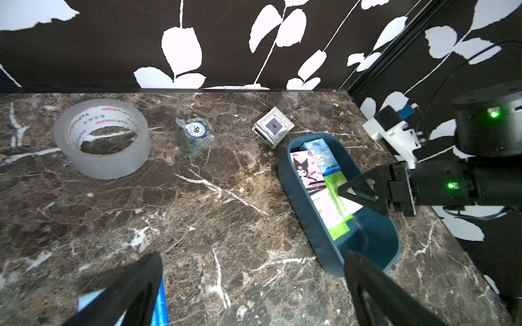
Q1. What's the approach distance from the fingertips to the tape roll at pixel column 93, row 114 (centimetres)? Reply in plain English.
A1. The tape roll at pixel column 93, row 114 lies ahead of the gripper tips, along the gripper axis, by 19.5 centimetres.

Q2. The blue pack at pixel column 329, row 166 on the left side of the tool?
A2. no

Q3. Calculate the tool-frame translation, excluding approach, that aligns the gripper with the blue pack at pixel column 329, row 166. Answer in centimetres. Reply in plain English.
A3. To line the gripper up with the blue pack at pixel column 329, row 166 in its own frame, it should move 14.2 centimetres right and 8.8 centimetres down.

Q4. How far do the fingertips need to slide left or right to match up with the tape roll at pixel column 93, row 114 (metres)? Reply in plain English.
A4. With respect to the gripper tips, the lateral displacement of the tape roll at pixel column 93, row 114 is 0.231 metres left.

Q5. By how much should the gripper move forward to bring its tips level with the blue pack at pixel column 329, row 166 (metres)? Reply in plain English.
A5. The forward offset of the blue pack at pixel column 329, row 166 from the gripper's fingertips along the gripper's axis is 0.250 metres.

